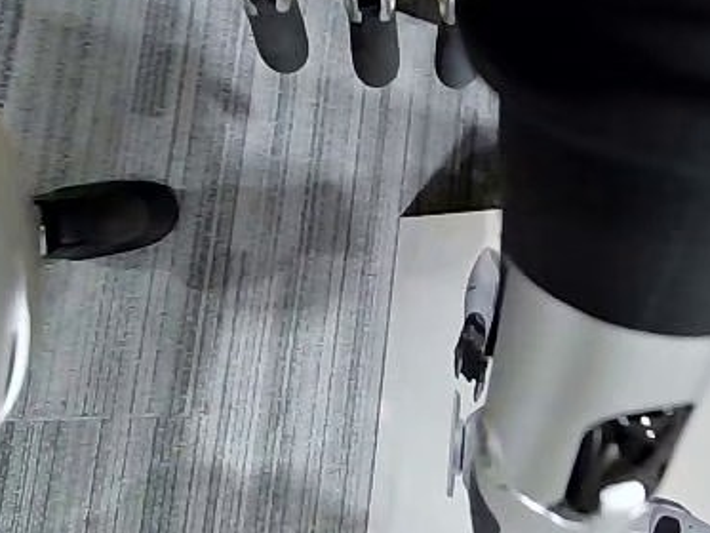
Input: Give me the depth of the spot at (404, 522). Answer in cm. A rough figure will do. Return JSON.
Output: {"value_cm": 59}
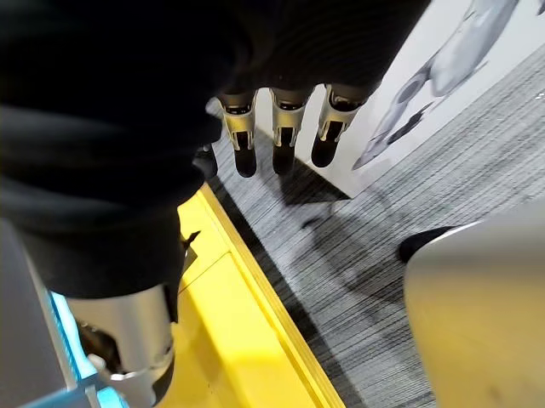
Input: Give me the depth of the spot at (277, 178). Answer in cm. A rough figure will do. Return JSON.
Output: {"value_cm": 64}
